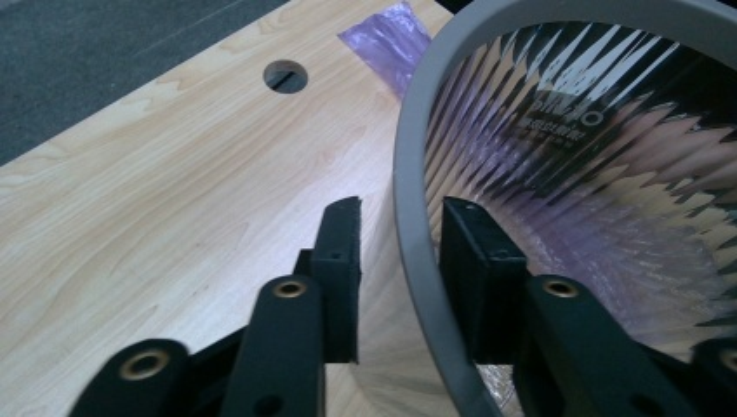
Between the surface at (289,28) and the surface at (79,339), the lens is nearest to the surface at (79,339).
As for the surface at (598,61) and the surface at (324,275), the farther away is the surface at (598,61).
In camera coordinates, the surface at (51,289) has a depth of 29.4 centimeters.
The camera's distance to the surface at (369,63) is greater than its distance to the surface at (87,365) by 17.0 centimeters.
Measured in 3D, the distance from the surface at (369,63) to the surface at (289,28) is 10.5 centimeters.
